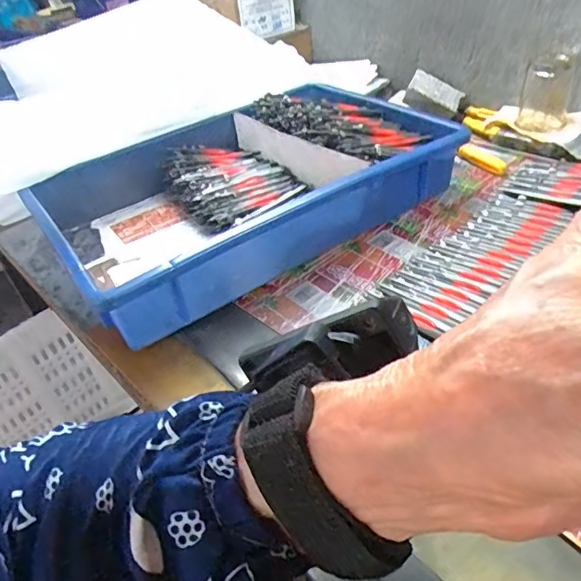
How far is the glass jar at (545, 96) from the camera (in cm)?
61.0
